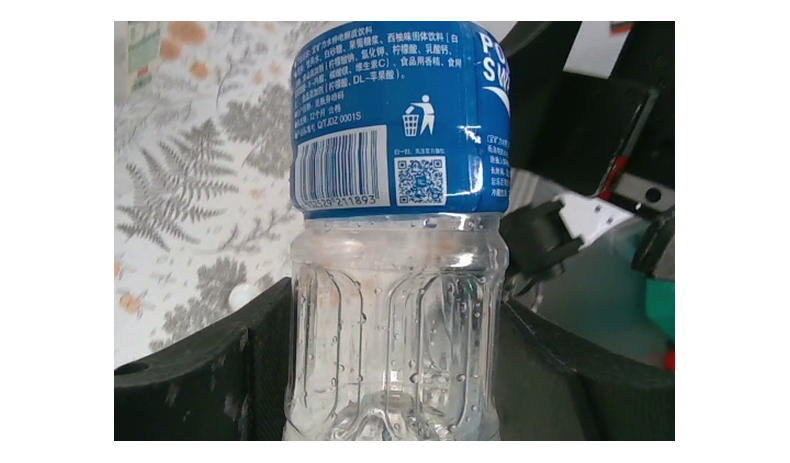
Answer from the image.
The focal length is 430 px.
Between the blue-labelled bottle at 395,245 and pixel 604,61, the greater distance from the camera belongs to pixel 604,61.
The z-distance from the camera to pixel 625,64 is 19.0 cm.
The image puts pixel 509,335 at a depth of 10.6 cm.
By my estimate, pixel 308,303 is 10.8 cm from the camera.
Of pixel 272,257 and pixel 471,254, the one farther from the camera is pixel 272,257.
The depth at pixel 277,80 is 53.8 cm.
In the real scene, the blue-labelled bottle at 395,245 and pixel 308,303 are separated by 2.8 cm, point to point.
